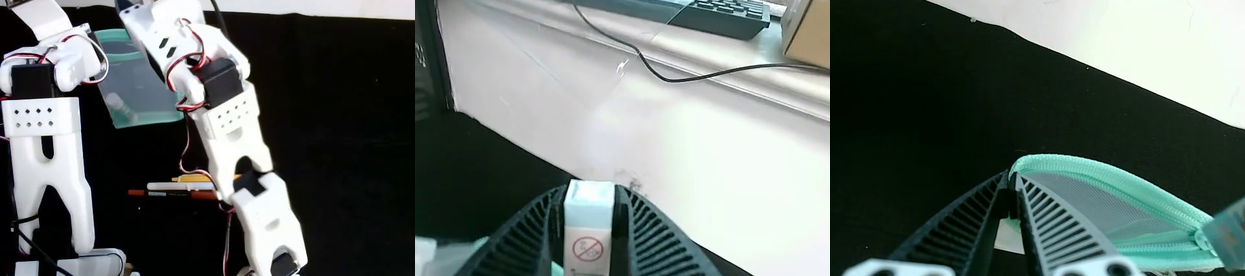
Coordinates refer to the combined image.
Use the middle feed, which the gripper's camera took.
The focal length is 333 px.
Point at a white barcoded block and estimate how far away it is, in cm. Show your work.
Position in the image: (588, 262)
Endpoints: (564, 250), (610, 252)
Size in the image = √((610 − 564)² + (252 − 250)²) = 46 px
Real size ≈ 1.7 cm
Depth = focal length × real size ÷ size in the image = 333 × 1.7 ÷ 46 = 12.3 cm
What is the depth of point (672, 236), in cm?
10.1
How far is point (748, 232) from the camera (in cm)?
41.1
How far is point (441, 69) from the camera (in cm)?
68.6
